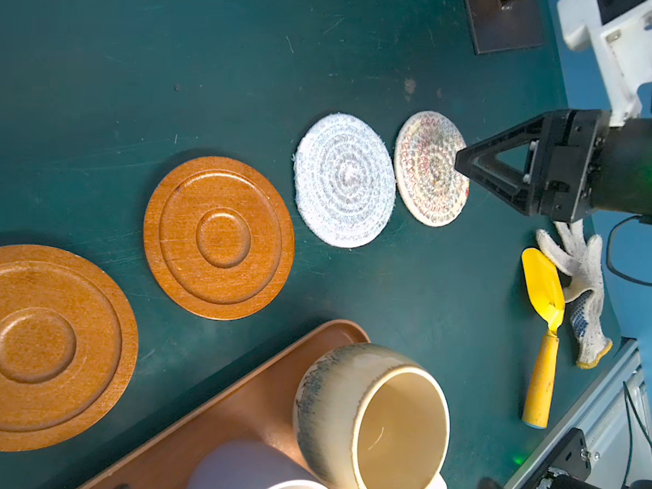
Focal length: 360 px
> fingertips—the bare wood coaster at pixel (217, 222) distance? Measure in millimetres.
193
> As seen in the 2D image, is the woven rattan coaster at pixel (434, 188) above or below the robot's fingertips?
above
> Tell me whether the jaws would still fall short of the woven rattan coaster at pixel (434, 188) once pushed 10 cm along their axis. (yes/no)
yes
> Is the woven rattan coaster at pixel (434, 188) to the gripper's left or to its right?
right
